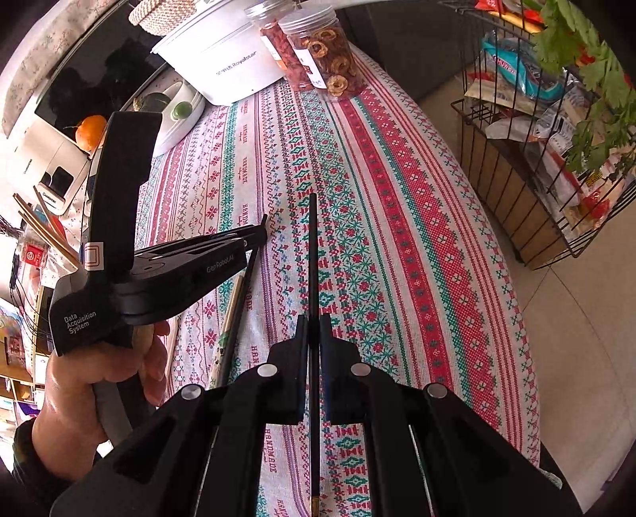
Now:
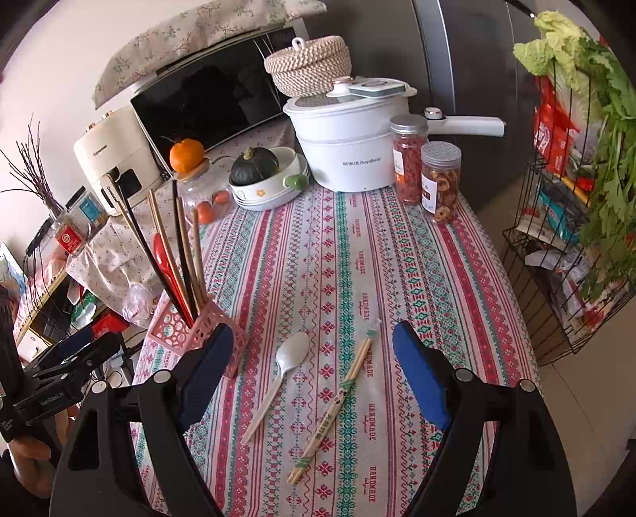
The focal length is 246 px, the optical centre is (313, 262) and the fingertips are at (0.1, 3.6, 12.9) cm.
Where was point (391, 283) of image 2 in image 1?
[274, 184]
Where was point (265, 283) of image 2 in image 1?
[163, 225]
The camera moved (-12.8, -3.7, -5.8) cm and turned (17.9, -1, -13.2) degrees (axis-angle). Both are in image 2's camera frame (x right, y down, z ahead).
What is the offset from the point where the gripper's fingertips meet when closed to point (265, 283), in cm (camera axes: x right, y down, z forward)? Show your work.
Match in image 1: (163, 225)
Lens distortion: too large to triangulate
Depth by eye ≈ 37.1 cm
Right of the camera ≈ -7.4 cm
Down from the camera ≈ 3.1 cm
Offset = (right, down, depth) - fingertips = (-7.4, 3.1, 37.1) - (0.1, 3.6, 12.9) = (-7.5, -0.5, 24.2) cm
Between the fingers? no
